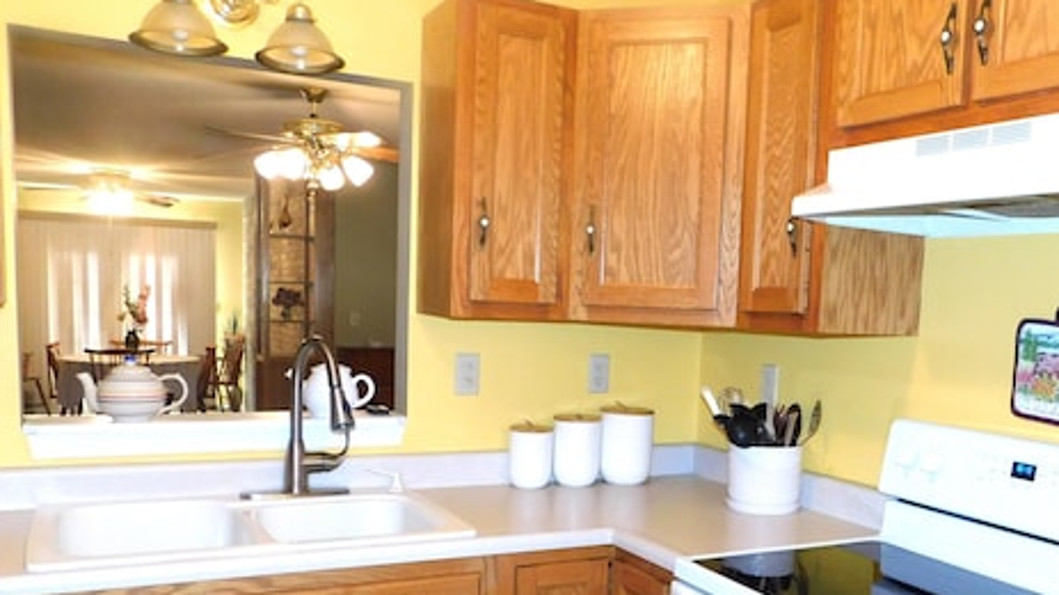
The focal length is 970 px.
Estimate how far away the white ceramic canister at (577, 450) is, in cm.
253.3
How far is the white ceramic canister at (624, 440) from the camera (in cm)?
258.8
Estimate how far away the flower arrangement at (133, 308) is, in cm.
464.1
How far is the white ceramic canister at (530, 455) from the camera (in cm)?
250.0
